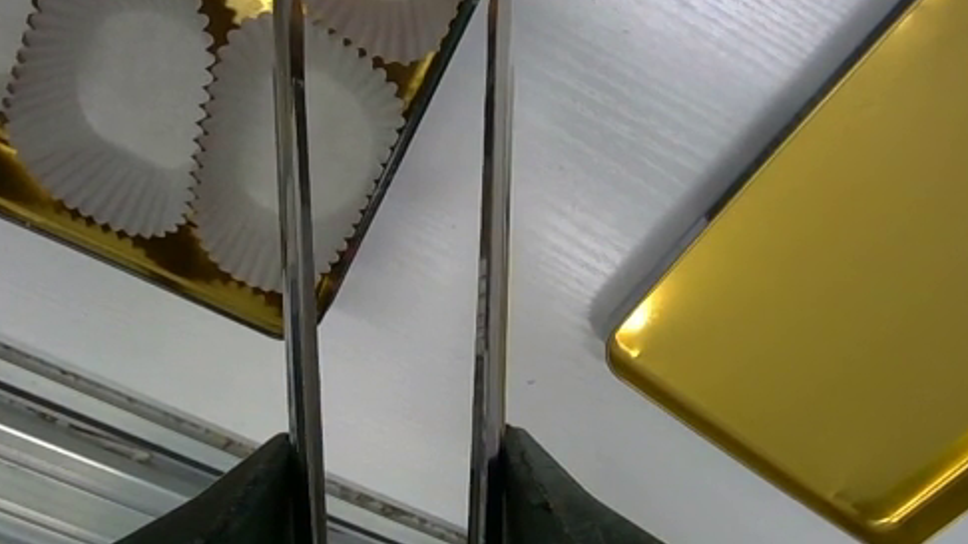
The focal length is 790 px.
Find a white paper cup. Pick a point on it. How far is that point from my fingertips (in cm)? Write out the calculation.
Where the fingertips would meet: pixel (400, 448), depth ≈ 14.9 cm
White paper cup: pixel (112, 82), depth ≈ 23.2 cm
Ahead = object depth - fingertip depth = 23.2 - 14.9 = 8.3 cm
Right of the fingertips ≈ -8.8 cm
Down from the fingertips ≈ -9.7 cm
Distance = √(ahead² + right² + down²) = √(8.3² + (-8.8)² + (-9.7)²) = 15.5 cm
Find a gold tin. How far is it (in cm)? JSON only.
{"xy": [851, 329], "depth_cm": 29.5}
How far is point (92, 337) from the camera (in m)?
0.305
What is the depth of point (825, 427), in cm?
31.6
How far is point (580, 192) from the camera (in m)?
0.274
